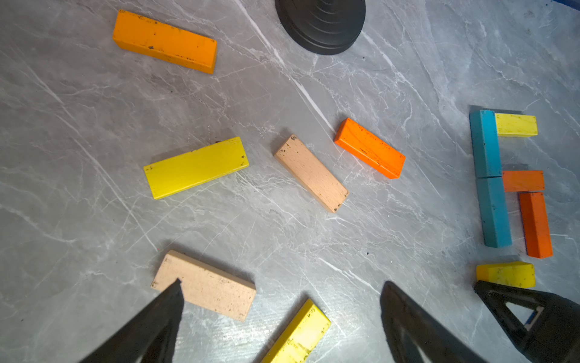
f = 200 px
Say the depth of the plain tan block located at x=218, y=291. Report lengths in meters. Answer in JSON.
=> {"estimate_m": 0.186}
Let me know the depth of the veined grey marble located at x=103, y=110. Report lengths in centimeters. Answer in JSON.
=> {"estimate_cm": 18.8}
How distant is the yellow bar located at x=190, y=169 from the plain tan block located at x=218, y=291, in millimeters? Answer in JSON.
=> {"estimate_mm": 108}
